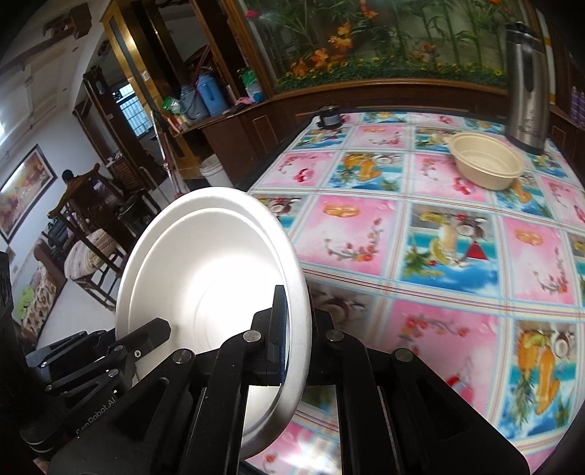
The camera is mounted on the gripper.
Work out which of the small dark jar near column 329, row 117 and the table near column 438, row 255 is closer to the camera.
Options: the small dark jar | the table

the table

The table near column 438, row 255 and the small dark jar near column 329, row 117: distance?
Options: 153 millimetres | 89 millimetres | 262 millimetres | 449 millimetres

449 millimetres

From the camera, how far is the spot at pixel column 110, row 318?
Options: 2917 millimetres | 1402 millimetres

1402 millimetres

